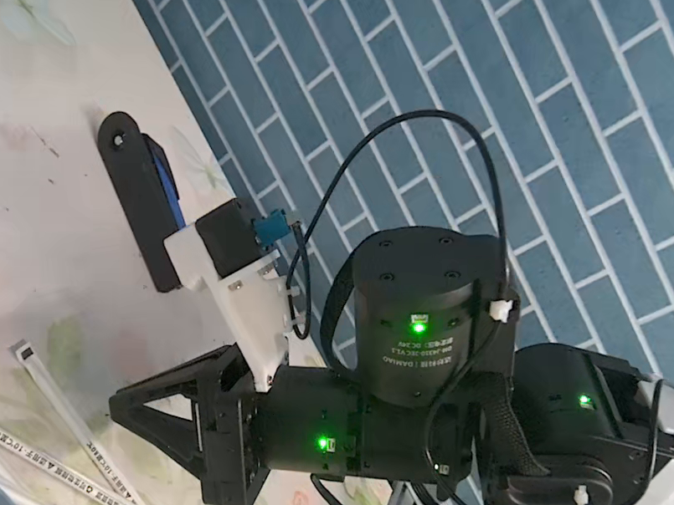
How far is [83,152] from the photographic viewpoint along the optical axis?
50.3cm

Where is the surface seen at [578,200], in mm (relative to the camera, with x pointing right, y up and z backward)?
(251, 43, -637)

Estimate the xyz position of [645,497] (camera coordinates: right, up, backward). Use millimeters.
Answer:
(146, -110, -264)

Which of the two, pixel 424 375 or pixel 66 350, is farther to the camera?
pixel 66 350

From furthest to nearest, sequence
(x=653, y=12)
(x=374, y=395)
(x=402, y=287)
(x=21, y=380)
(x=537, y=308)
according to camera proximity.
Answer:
1. (x=537, y=308)
2. (x=653, y=12)
3. (x=21, y=380)
4. (x=374, y=395)
5. (x=402, y=287)

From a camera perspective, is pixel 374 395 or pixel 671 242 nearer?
pixel 374 395

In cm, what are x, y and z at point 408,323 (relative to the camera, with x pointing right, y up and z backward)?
(2.8, -2.9, -22.8)

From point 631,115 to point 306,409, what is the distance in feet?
1.605

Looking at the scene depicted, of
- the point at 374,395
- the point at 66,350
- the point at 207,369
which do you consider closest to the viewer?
the point at 374,395

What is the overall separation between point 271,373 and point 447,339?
0.103m

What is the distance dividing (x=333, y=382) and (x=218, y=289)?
0.245 ft

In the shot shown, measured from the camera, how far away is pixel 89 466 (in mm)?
341

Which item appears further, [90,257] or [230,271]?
[90,257]

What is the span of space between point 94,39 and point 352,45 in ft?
0.921

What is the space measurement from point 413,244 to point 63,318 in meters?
0.267

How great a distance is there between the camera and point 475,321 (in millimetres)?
237

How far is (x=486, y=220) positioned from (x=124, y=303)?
411 mm

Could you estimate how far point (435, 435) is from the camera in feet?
0.852

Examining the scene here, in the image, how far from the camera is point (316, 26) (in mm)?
705

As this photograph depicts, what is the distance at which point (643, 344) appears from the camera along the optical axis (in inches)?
25.01

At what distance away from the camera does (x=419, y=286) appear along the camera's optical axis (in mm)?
233

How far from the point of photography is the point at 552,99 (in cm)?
63.4

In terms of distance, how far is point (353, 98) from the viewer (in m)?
0.702
